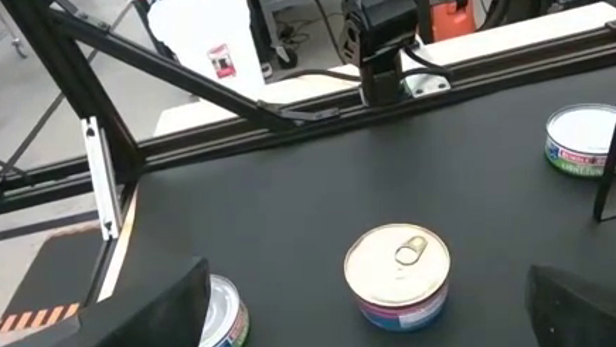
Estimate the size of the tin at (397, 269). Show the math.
Physical size ~ 9.1 cm
Edges: (397, 224), (397, 330)
Apparent size = 330 - 224 = 106 px
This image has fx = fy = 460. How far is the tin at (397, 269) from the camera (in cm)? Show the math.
Depth = focal length * physical size / apparent size = 460 * 9.1 / 106 = 39.5 cm
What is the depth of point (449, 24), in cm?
199.1
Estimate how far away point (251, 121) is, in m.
0.598
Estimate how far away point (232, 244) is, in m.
0.492
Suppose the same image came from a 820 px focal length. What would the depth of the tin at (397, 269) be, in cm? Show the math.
Depth = focal length * physical size / apparent size = 820 * 9.1 / 106 = 70.4 cm
